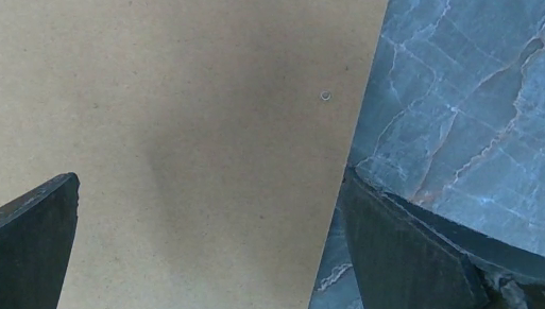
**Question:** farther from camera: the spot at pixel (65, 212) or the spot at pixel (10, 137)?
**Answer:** The spot at pixel (10, 137).

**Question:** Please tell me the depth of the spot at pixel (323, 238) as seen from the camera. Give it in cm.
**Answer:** 17.8 centimeters.

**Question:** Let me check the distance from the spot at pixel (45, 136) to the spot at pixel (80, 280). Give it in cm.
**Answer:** 6.5 centimeters.

